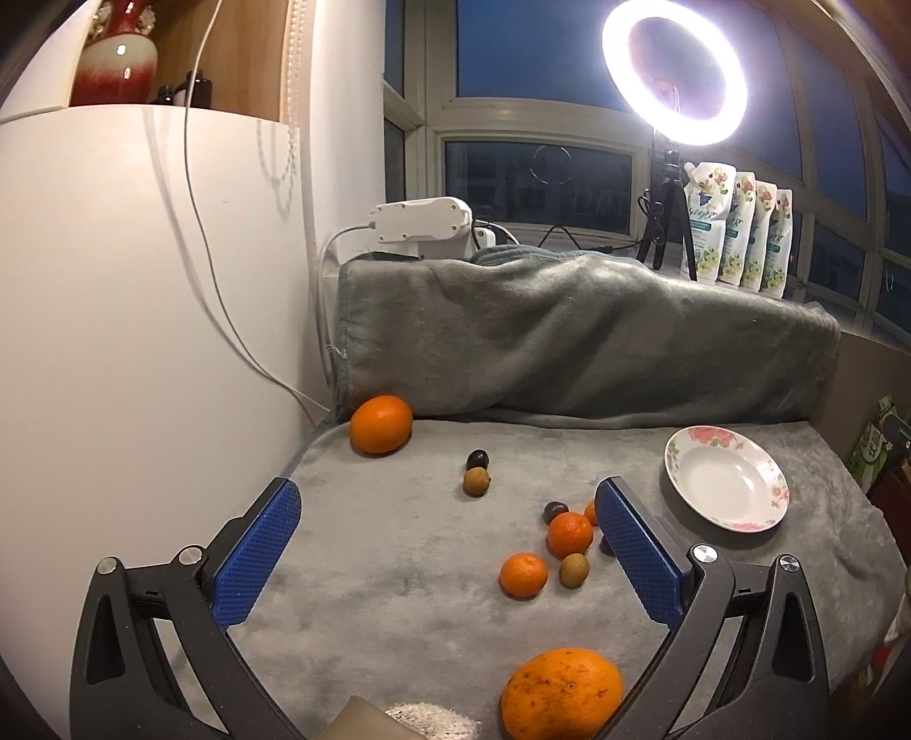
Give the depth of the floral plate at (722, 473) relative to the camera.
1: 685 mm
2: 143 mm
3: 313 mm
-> 3: 313 mm
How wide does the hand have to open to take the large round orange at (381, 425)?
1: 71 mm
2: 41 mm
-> 1: 71 mm
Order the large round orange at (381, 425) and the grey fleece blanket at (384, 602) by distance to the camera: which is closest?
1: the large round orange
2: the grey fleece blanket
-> 2: the grey fleece blanket
